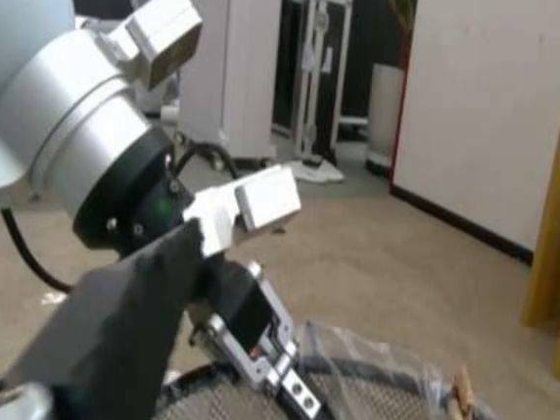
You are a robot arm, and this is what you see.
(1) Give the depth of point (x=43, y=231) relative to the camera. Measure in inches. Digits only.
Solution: 62.9
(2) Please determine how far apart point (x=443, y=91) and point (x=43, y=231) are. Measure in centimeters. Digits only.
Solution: 169.3
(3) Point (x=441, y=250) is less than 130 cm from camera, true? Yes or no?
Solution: no
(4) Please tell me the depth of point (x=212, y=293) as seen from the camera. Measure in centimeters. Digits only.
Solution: 29.1
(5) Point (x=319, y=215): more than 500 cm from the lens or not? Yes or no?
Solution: no
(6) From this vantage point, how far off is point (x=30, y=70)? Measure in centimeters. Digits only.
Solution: 30.4
